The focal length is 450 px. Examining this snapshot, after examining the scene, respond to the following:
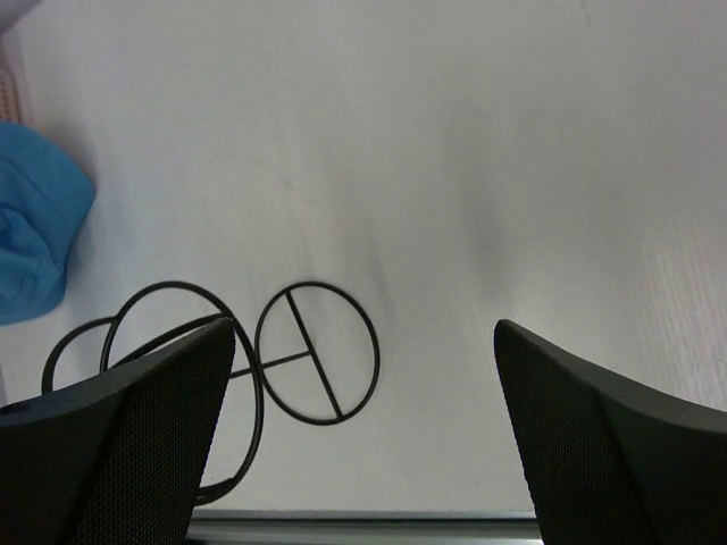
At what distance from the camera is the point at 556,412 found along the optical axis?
3.99 inches

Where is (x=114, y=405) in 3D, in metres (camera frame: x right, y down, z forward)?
(-0.046, 0.024, 0.080)

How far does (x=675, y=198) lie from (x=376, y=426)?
31.0cm

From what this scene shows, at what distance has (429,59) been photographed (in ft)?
1.258

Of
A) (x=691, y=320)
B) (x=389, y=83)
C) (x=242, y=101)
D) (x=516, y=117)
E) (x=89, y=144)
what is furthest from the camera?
(x=89, y=144)

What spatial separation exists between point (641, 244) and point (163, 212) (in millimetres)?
494

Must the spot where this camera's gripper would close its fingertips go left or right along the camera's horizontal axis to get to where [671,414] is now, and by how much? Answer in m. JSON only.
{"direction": "right", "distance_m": 0.051}

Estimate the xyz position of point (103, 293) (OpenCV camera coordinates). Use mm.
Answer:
(-349, 24, 581)

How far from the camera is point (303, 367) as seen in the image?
1.487 feet

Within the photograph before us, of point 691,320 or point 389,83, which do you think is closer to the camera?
point 691,320

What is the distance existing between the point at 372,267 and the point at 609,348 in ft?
0.679

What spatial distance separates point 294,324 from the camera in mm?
455

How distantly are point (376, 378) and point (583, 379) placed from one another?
0.336 meters

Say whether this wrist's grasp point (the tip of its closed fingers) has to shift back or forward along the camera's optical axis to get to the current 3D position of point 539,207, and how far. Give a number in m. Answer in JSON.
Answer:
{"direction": "forward", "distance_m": 0.203}

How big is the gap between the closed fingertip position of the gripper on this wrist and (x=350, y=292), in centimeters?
27.7

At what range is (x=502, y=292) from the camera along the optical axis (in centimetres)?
36.7

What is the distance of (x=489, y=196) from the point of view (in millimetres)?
368

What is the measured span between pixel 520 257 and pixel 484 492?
0.672 ft

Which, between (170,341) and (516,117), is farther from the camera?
(170,341)

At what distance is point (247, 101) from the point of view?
0.468 meters

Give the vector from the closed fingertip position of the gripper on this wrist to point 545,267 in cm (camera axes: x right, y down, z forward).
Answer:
(14.2, -2.3, 20.3)

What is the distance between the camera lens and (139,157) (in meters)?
0.542

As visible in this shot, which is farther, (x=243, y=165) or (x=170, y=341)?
(x=170, y=341)

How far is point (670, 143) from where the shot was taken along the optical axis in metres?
0.313

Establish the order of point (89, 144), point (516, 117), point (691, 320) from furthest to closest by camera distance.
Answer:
point (89, 144) → point (516, 117) → point (691, 320)

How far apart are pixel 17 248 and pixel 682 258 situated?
2.073 ft

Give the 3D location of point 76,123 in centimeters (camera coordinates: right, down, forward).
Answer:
(-39.3, -20.5, 59.1)
